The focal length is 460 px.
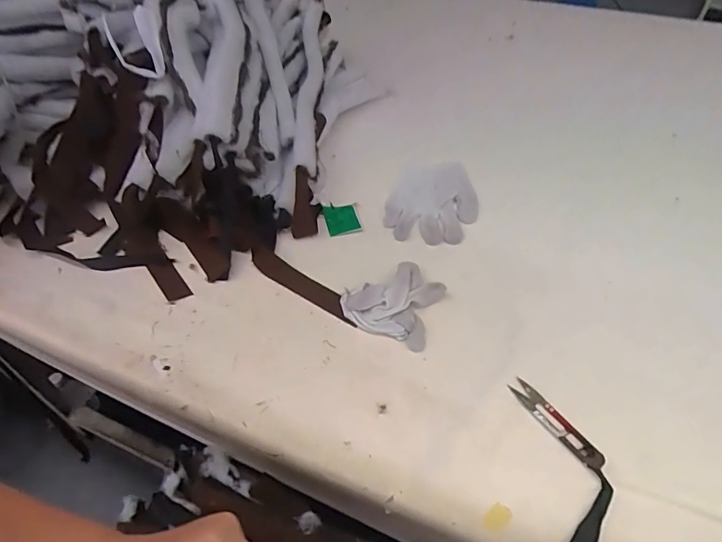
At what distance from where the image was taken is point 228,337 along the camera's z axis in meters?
0.508

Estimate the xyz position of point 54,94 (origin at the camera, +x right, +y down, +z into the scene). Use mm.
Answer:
(-491, -284, 732)

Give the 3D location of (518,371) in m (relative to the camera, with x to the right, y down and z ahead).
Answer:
(0.161, 0.103, 0.467)

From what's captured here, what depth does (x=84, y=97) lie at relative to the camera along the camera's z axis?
2.116 feet

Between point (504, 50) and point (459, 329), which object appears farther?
point (504, 50)

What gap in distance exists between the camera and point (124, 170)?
2.024 feet

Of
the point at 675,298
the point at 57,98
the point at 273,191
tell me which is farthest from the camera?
the point at 57,98

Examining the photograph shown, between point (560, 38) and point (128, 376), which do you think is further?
point (560, 38)

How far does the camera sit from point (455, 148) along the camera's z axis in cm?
101.2

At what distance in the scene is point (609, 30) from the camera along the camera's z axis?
1.061 metres

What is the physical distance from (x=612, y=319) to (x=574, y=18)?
3.020 ft

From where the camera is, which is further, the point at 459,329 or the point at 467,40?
the point at 467,40

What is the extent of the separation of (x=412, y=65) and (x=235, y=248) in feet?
1.886

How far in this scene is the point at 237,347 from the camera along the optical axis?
1.633 feet

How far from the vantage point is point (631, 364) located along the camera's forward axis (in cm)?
47.3

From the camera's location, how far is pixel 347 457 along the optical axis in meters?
0.411

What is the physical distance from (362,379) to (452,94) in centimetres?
77.4

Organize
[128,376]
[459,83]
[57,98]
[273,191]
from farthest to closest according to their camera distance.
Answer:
1. [459,83]
2. [57,98]
3. [273,191]
4. [128,376]

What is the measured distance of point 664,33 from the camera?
1039 mm

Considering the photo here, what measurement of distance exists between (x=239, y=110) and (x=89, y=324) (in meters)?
0.325

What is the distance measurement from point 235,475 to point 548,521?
0.320 meters

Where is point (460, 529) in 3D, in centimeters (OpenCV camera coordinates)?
(8.1, 21.1, 37.2)

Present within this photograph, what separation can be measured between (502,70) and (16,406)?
1.417 metres
